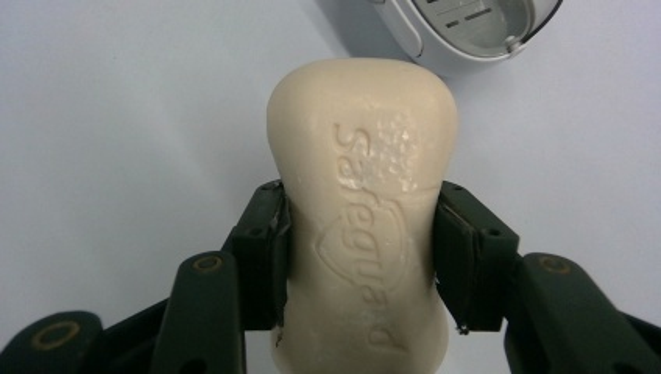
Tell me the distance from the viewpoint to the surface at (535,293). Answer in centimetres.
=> 6.0 cm.
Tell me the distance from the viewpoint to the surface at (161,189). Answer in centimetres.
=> 18.3 cm.
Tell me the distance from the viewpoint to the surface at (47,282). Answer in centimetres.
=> 16.9 cm.
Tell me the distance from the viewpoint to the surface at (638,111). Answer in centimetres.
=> 23.3 cm.
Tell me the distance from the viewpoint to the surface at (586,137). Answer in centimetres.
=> 22.5 cm.
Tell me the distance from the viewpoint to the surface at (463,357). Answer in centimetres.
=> 19.5 cm.
